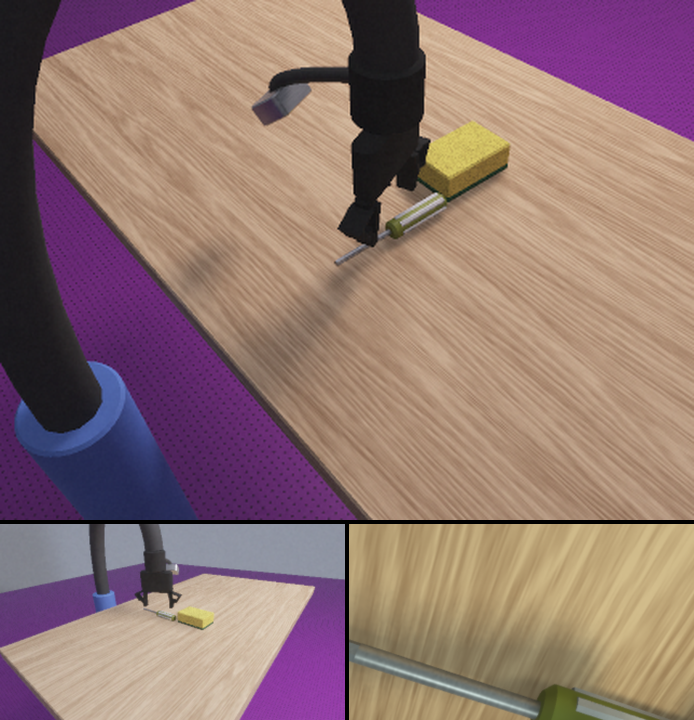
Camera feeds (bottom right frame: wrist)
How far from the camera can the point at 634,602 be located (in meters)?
0.14

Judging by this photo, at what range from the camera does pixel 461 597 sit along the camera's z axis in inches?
5.60

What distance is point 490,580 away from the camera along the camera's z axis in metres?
0.14

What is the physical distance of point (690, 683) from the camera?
0.500 ft

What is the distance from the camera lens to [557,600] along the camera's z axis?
139 millimetres
